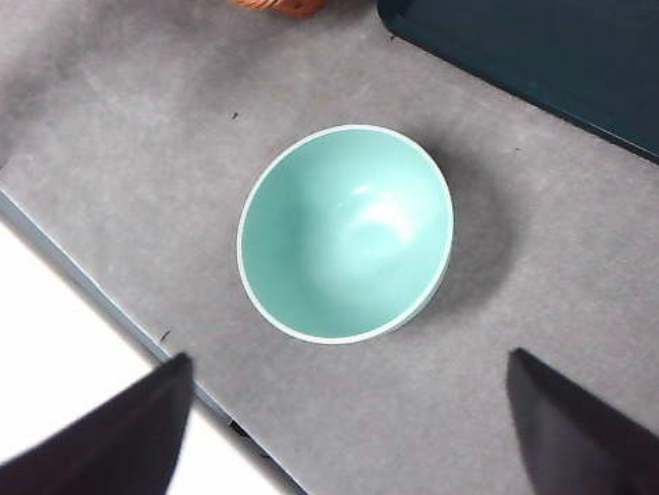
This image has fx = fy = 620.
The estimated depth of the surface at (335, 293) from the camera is 0.364 meters.
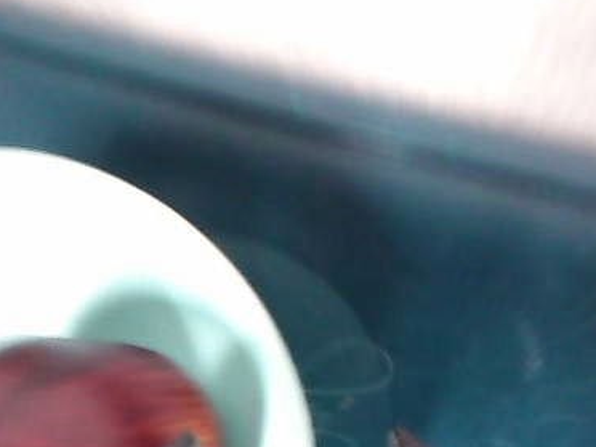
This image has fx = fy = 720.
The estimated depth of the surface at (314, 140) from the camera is 0.181 meters.
